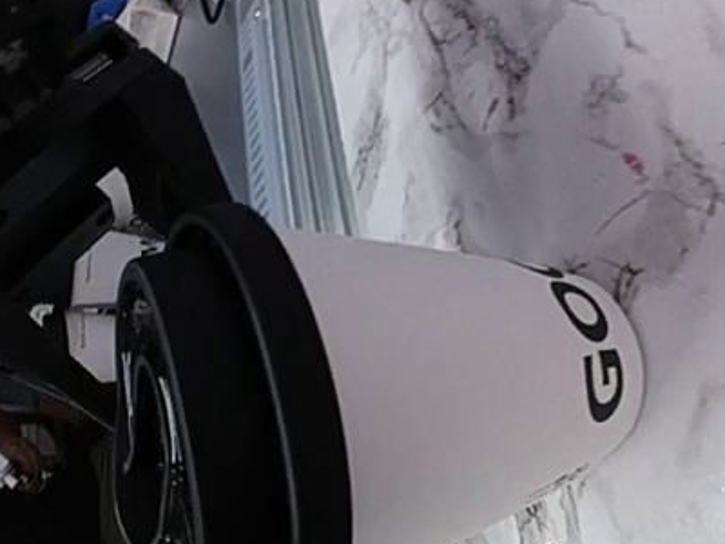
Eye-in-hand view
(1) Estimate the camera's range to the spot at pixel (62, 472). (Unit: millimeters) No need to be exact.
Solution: 985 mm, roughly.
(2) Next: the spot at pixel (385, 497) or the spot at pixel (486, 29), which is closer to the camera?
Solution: It's the spot at pixel (385, 497).
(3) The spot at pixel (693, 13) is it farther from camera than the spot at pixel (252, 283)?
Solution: yes
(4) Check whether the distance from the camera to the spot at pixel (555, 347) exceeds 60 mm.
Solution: yes
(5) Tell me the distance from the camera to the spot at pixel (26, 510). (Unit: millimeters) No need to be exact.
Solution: 904 mm or so.
